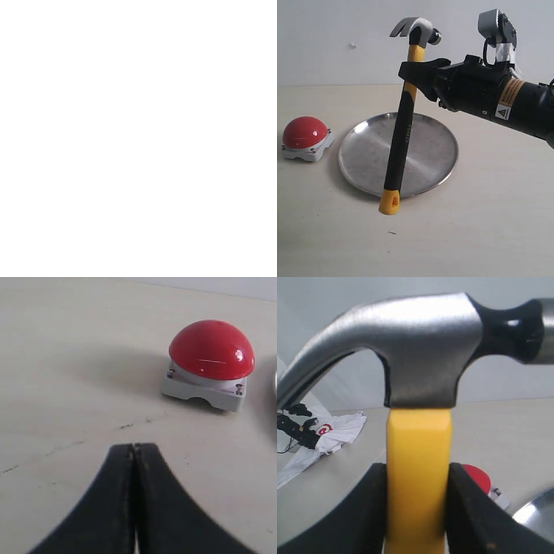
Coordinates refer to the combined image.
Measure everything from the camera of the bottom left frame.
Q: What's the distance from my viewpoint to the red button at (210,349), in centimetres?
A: About 41.0cm from the camera.
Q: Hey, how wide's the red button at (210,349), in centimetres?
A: Somewhere near 8.8cm.
